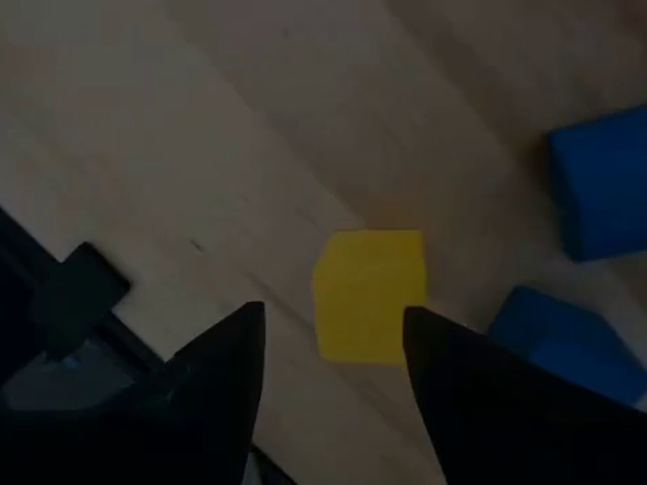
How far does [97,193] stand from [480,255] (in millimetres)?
138

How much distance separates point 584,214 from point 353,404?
110 millimetres

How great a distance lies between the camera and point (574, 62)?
4.69 inches

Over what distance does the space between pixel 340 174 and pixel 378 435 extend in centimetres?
10.9

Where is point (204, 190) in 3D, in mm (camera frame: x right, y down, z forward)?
(-42, -18, 152)

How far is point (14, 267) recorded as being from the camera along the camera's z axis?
18.0 centimetres

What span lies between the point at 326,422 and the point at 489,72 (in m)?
0.143

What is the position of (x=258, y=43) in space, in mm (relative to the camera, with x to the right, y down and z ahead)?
(-20, -60, 131)

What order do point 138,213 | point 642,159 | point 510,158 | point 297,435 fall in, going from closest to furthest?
point 642,159 < point 510,158 < point 138,213 < point 297,435

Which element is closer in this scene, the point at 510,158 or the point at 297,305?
the point at 510,158

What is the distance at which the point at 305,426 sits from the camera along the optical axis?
185mm

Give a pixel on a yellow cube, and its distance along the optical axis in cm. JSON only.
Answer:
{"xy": [368, 293], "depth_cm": 12.2}

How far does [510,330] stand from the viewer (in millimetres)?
137

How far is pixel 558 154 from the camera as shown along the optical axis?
11.7 cm

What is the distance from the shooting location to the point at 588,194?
0.367ft

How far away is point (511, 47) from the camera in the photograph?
120mm

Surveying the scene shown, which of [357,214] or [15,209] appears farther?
[15,209]

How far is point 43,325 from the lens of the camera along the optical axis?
180 millimetres
